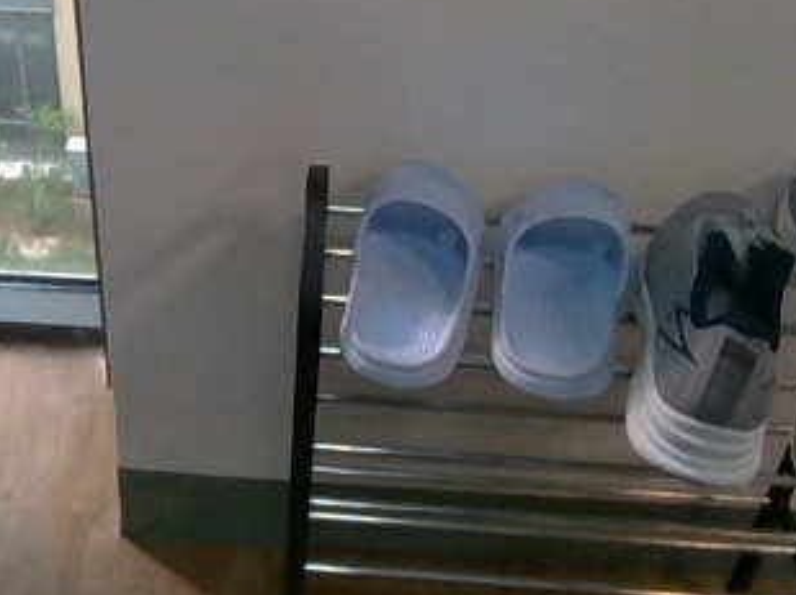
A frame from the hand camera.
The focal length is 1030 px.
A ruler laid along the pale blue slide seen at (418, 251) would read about 16cm.
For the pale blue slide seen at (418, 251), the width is 9cm.
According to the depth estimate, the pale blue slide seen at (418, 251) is 74cm from the camera.
